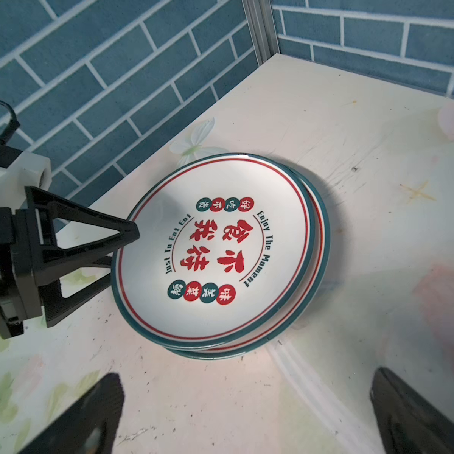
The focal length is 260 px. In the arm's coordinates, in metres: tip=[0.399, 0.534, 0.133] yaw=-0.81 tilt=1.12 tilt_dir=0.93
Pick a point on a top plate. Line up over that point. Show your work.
Top plate: pixel (215, 251)
Spot straight below the gripper: (292, 408)
Offset right in the image ≈ -0.060 m
Offset up in the image ≈ 0.125 m
Image right, in the arm's axes = (cos(yaw), sin(yaw)) = (cos(-0.81), sin(-0.81)) = (0.689, -0.724)
Image up, in the arm's axes = (-sin(yaw), cos(yaw)) = (0.724, 0.689)
Move = offset right · image right + offset up · image up = -0.060 · (0.689, -0.724) + 0.125 · (0.724, 0.689) = (0.049, 0.130) m
Target = tip + move = (0.399, 0.534) + (0.049, 0.130) = (0.448, 0.664) m
Distance to move = √(0.049² + 0.130²) = 0.139 m
Lined up to begin with (within 0.02 m)? 0.139 ≥ 0.02, so no
